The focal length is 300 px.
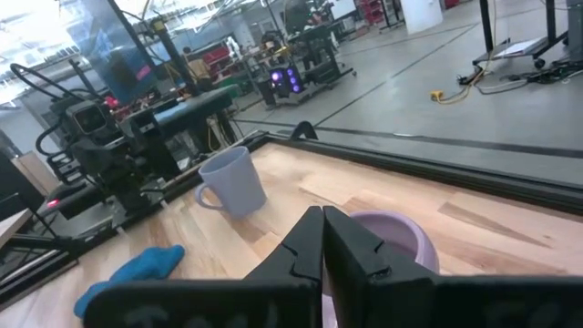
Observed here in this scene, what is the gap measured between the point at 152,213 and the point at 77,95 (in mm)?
295

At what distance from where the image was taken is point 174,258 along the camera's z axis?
45.7 centimetres

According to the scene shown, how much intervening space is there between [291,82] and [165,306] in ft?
16.29

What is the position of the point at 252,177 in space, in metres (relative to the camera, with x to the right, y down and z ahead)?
(-0.066, 0.020, 0.495)

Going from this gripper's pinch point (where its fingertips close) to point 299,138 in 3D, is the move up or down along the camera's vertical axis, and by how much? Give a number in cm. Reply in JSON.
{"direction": "up", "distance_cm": 8.3}

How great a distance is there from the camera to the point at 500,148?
6.066 ft

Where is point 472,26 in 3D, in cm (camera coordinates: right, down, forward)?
(287.8, -221.5, 467.5)

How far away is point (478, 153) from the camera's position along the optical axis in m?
1.90

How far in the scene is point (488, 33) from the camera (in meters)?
2.99

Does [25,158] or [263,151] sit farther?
[25,158]

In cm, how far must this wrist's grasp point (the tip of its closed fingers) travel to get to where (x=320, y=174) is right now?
42.1

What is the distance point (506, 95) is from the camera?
242.5 cm

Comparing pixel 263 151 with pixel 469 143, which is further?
pixel 469 143

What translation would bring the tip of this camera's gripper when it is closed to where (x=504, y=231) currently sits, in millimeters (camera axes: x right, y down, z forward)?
(189, 44, 166)

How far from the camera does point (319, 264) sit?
6.4 cm

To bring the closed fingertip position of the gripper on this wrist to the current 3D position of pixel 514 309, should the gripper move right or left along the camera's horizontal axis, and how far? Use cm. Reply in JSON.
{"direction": "right", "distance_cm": 1.7}

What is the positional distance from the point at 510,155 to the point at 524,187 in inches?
71.64

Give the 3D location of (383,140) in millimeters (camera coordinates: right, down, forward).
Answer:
(805, -216, 2597)

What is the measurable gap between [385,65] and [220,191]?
192.81 inches

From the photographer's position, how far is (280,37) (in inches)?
197.46

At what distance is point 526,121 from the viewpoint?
6.549ft

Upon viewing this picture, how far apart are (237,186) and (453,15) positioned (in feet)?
22.42

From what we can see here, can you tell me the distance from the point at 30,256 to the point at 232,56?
4946mm

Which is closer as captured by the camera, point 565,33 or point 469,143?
point 469,143

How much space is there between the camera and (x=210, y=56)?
5.02m

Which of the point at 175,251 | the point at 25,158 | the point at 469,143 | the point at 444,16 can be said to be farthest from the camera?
the point at 444,16

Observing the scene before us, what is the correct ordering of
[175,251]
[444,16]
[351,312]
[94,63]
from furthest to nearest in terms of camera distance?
[444,16] → [94,63] → [175,251] → [351,312]
